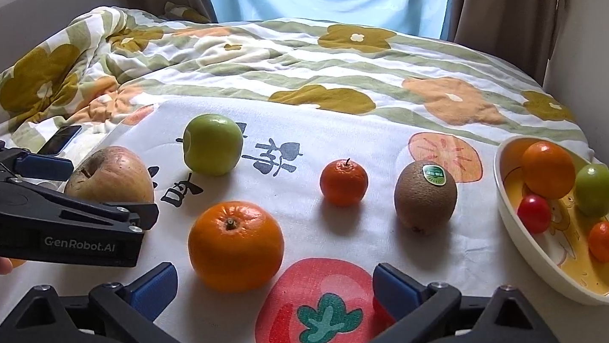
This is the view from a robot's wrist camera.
### Hey, which is nearer the camera, the green sticker seen at [435, 173] or the green fruit seen at [212, 139]?
Options: the green sticker | the green fruit
the green sticker

### distance camera the flowered quilt seen at [106, 71]
Options: 35.0 inches | 24.7 inches
35.0 inches

### Does the big round orange seen at [236, 243] measure wider than 4.9 inches across?
Options: No | Yes
No

### Confirm or deny: the green fruit seen at [212, 139] is wider than 3.9 inches.
Options: No | Yes
No

